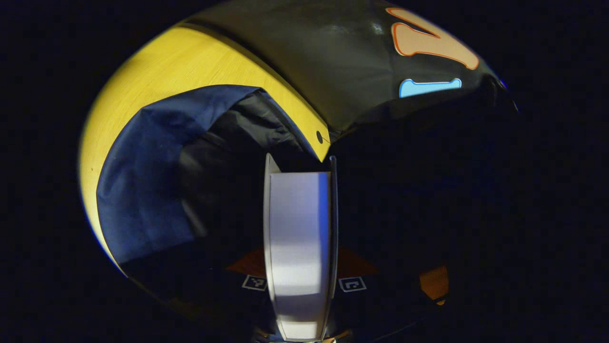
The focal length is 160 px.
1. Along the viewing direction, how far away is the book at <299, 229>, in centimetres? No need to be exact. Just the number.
7
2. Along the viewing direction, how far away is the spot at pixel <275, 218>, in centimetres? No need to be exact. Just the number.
7
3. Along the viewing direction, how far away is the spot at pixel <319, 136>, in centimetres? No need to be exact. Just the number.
53
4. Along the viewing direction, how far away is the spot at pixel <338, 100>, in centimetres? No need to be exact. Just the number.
44
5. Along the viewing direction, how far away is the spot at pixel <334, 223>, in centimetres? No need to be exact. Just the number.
7
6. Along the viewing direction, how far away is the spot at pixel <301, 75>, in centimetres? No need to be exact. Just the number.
33
